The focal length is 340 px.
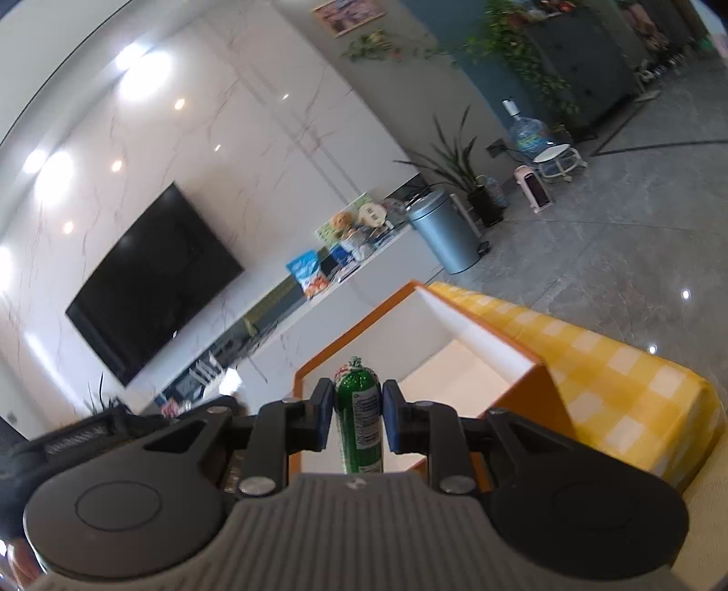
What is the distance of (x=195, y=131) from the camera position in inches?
64.60

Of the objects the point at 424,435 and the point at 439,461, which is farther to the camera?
the point at 424,435

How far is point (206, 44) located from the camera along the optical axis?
150.0 cm

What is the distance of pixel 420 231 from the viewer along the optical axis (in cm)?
163.7

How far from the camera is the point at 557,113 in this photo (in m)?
1.797

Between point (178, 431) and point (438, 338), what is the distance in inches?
16.51

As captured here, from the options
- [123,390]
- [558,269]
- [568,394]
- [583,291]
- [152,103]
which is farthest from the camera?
[123,390]

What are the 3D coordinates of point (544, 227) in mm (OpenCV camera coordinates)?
(843, -355, 1361)

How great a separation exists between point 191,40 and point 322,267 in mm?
1753

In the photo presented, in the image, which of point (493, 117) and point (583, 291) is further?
point (493, 117)

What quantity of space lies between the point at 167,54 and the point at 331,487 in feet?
8.088

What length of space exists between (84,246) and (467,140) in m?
2.550

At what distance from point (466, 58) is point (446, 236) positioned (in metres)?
1.353

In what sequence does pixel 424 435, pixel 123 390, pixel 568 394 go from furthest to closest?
pixel 123 390, pixel 568 394, pixel 424 435

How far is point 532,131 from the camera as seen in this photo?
1.728 meters

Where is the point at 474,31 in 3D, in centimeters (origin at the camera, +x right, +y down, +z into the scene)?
(80.0, -190.5, 168.9)

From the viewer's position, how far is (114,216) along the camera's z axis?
1650 mm

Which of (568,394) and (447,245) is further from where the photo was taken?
(447,245)

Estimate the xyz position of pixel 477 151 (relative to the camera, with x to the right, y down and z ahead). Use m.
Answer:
(0.762, -0.992, 1.943)

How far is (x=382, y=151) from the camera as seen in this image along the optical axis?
6.084 feet

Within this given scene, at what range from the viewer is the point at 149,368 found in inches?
74.50

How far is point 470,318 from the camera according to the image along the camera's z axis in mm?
287

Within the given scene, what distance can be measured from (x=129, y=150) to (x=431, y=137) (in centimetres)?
186.9
